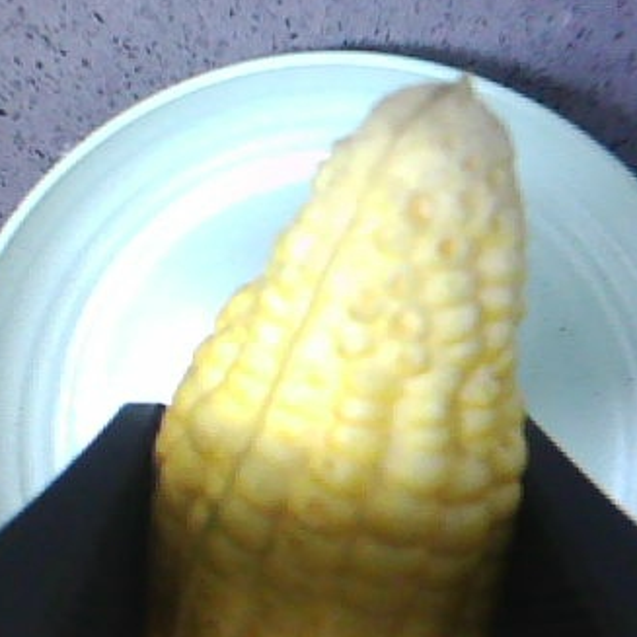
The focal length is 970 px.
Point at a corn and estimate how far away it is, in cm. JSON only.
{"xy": [339, 445], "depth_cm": 10.2}
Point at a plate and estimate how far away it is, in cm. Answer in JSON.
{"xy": [106, 275], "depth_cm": 25.7}
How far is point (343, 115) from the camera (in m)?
0.24
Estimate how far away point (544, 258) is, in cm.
24.3
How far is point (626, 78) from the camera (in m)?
0.26
